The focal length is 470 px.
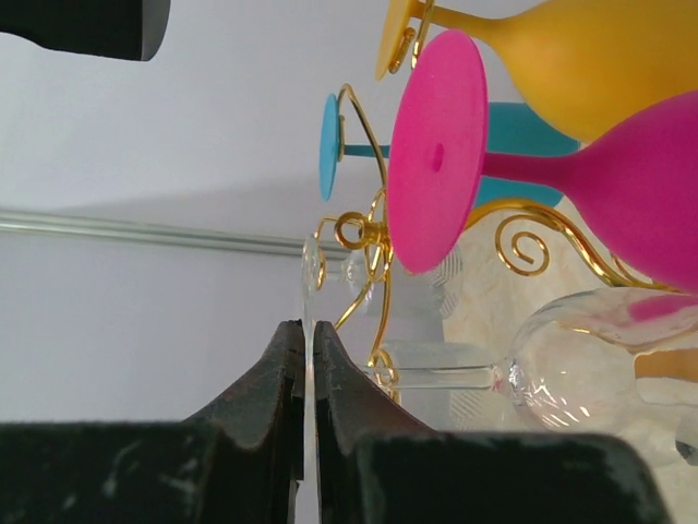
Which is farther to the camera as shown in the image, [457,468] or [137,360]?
[137,360]

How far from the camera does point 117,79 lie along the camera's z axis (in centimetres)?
61.9

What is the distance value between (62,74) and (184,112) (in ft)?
0.54

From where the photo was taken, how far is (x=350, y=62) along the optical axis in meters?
0.61

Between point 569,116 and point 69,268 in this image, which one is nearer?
point 569,116

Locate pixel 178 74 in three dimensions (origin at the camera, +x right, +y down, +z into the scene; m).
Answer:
(-0.229, -0.250, 0.617)

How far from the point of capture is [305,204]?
889 millimetres

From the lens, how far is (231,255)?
97.2 cm

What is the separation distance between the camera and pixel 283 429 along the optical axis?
71 mm

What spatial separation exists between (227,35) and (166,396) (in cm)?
60.4

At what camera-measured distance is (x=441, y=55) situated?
152 millimetres

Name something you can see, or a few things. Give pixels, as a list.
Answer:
- wine glass (613, 377)

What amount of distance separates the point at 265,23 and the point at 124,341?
607 millimetres

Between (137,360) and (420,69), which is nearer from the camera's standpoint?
(420,69)

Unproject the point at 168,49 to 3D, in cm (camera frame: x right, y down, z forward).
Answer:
(-22.9, -26.9, 58.3)

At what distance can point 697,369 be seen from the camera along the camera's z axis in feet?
0.56

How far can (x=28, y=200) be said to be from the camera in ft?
2.77

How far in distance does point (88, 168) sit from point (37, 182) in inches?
4.52
